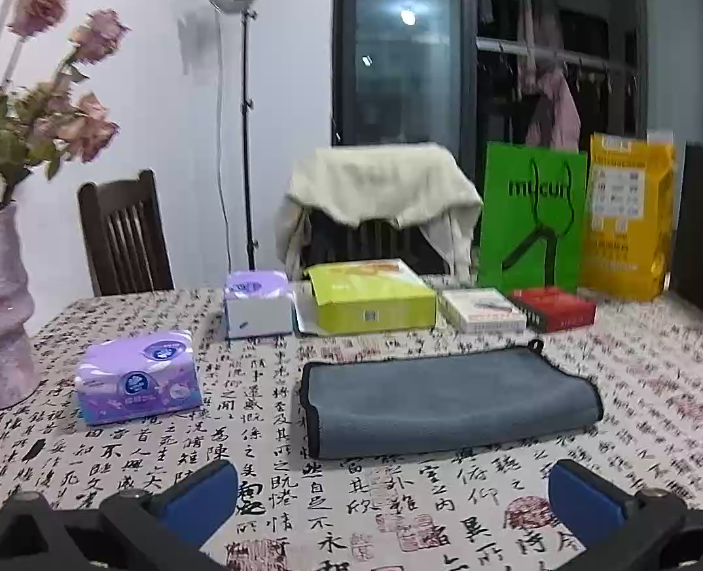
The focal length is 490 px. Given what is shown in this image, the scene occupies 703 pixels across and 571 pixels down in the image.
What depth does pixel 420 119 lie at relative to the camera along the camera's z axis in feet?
7.458

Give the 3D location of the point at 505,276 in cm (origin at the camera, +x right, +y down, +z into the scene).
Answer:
(26.9, -1.9, 83.1)

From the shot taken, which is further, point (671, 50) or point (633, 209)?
point (671, 50)

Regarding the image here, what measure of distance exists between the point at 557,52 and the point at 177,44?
2.546 meters

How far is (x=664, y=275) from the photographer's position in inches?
33.48

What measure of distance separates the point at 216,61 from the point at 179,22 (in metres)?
0.240

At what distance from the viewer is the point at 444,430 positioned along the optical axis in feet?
1.367

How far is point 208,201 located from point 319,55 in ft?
2.635

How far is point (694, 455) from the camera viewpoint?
37.2cm

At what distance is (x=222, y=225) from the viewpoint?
195.1 cm

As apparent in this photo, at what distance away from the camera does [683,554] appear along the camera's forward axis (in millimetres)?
69

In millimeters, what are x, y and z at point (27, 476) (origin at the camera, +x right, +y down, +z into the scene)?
(-323, 172, 373)

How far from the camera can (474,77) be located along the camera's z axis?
217.3 centimetres

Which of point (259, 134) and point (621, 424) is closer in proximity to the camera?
point (621, 424)

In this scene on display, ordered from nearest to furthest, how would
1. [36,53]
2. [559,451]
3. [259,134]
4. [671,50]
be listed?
1. [559,451]
2. [36,53]
3. [259,134]
4. [671,50]

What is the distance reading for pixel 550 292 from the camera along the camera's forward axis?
0.756 metres

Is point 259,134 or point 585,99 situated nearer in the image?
point 259,134

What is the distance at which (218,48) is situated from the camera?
5.824 feet

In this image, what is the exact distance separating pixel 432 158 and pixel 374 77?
2.637ft

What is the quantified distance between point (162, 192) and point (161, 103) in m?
0.312

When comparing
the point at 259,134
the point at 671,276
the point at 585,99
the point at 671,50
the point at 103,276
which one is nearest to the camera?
the point at 671,276

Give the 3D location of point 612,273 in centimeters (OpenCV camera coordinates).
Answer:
(49.5, -3.3, 84.2)

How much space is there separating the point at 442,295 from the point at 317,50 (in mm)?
1634
